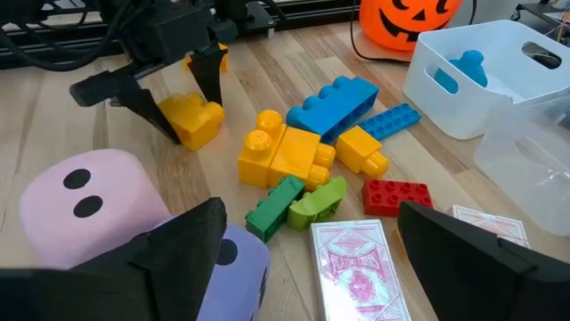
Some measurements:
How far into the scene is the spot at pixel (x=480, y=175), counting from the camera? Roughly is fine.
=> 13 inches
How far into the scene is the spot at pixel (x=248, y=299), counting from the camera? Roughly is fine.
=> 7 inches
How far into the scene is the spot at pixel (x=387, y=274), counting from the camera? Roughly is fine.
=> 9 inches
